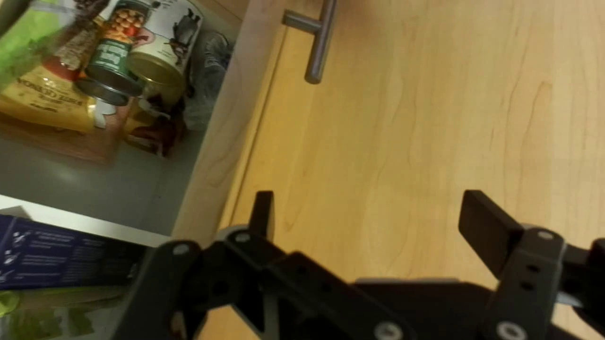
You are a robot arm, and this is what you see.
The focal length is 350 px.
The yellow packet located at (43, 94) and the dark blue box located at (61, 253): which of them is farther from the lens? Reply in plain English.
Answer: The yellow packet is farther.
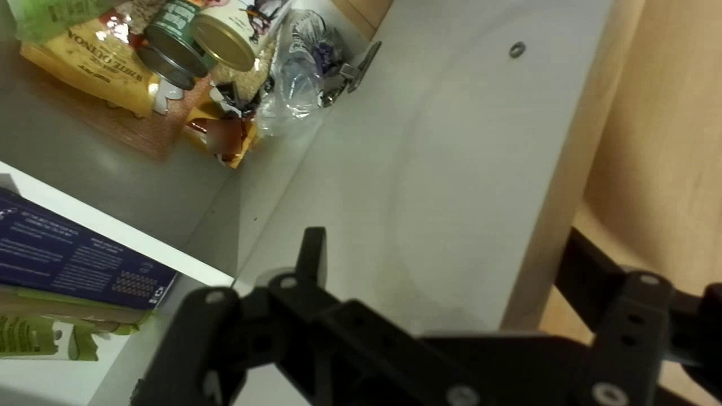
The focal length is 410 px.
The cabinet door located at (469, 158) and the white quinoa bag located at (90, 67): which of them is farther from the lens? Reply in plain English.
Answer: The white quinoa bag is farther.
